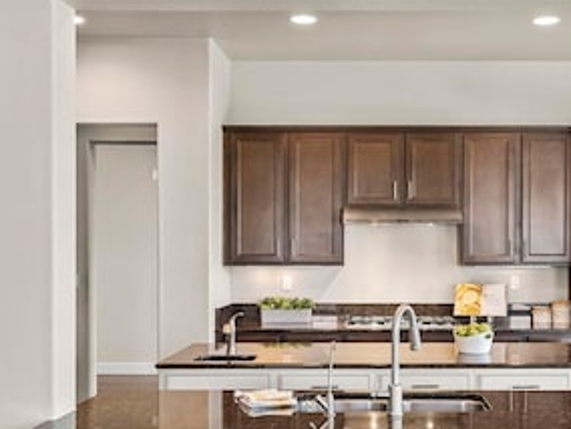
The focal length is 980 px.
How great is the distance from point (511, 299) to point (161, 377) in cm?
316

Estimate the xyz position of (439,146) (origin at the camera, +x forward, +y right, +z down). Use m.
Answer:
(6.77, 1.07, -0.48)

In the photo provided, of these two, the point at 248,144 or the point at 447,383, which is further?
the point at 248,144

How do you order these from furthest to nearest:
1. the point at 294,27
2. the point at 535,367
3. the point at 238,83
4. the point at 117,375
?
the point at 117,375 > the point at 238,83 > the point at 294,27 > the point at 535,367

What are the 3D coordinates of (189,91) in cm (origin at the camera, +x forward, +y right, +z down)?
(653, -61, -79)

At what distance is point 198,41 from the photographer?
6531 millimetres

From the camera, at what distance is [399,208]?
6.77 meters

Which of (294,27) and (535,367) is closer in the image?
(535,367)

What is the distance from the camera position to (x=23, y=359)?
3.36 meters

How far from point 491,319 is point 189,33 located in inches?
112

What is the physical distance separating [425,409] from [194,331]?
3098mm

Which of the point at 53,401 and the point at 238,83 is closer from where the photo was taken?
the point at 53,401

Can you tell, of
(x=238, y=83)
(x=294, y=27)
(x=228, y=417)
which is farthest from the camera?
(x=238, y=83)

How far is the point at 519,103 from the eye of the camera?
7042mm

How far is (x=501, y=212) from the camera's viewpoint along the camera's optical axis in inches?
265

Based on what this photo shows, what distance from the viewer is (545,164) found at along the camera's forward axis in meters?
6.68

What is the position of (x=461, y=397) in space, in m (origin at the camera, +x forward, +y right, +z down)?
(3.78, 0.69, 0.72)

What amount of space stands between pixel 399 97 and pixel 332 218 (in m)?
1.05

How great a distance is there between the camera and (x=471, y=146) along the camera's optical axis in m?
6.74

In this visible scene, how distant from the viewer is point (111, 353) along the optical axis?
30.2 ft

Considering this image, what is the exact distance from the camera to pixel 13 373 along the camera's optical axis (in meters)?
3.36

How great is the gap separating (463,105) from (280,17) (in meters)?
1.84

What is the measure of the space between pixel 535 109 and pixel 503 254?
1.12m
